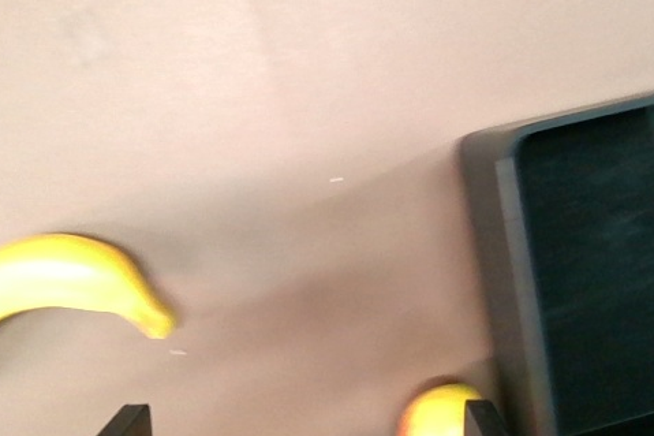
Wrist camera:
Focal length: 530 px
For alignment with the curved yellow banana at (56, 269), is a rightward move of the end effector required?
no
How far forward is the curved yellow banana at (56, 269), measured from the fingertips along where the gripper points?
115 mm
